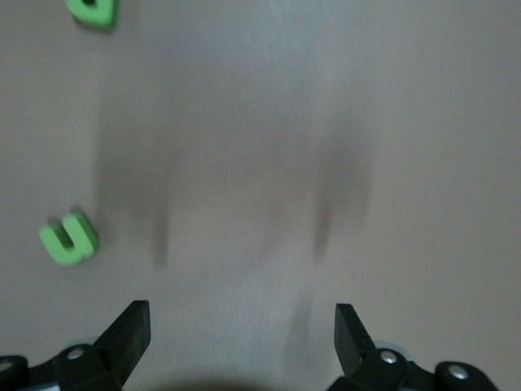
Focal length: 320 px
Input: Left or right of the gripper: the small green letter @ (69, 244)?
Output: left
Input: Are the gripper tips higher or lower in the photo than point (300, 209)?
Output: lower
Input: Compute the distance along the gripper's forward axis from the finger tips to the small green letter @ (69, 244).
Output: 15mm
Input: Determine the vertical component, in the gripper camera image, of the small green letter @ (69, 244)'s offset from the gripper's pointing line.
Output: up 35mm
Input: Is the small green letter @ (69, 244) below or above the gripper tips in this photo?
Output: above
